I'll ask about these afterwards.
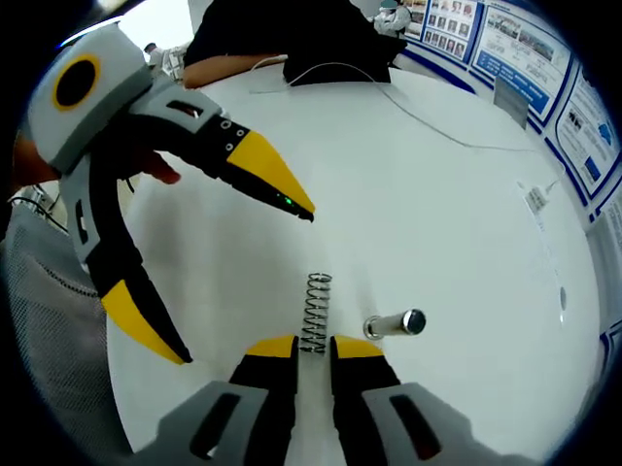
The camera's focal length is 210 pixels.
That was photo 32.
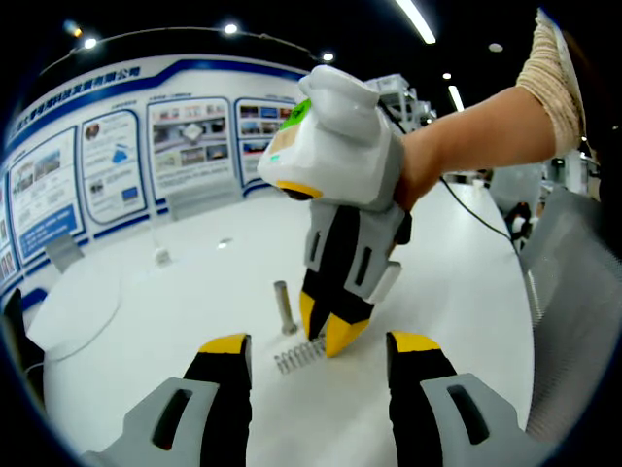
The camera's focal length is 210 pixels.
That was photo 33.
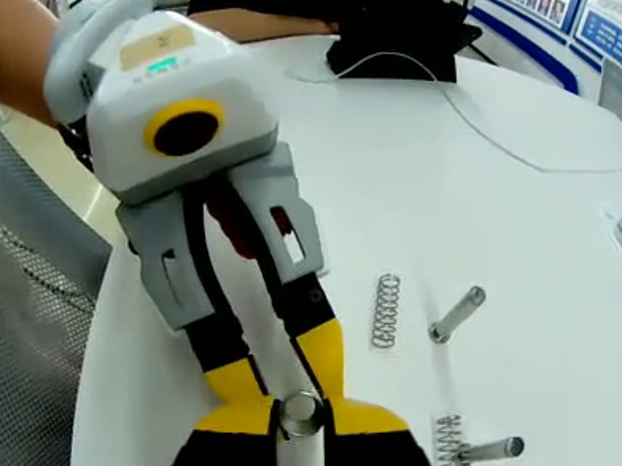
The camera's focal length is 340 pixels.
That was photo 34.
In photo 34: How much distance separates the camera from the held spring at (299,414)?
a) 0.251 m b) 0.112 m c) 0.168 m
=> b) 0.112 m
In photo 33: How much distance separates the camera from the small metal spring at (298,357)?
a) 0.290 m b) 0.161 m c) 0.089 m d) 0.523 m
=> b) 0.161 m
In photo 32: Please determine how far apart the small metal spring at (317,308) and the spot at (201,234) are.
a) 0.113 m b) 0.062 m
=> a) 0.113 m
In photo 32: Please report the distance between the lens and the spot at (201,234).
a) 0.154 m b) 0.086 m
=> a) 0.154 m
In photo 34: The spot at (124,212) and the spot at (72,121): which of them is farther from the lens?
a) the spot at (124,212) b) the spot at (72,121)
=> a) the spot at (124,212)
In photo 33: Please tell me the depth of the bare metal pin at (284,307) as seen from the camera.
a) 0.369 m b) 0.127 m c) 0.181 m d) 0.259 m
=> c) 0.181 m
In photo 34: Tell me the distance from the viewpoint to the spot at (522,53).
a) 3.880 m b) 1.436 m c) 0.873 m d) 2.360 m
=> d) 2.360 m
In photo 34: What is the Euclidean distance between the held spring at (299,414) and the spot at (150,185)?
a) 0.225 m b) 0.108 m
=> b) 0.108 m
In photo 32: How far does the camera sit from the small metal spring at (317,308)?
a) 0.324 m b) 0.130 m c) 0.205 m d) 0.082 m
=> b) 0.130 m
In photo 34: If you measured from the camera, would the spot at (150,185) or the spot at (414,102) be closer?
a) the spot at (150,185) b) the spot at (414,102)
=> a) the spot at (150,185)
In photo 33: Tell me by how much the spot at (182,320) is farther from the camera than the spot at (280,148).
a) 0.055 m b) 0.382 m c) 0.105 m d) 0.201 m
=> c) 0.105 m
